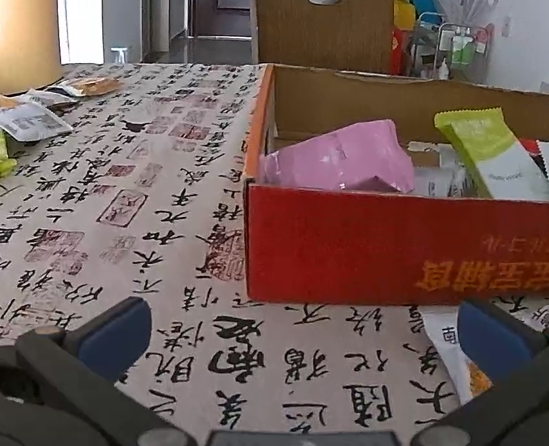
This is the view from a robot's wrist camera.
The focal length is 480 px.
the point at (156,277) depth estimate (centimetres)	26
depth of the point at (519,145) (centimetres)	29
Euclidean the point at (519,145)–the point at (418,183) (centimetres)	8
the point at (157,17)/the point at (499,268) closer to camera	point at (499,268)
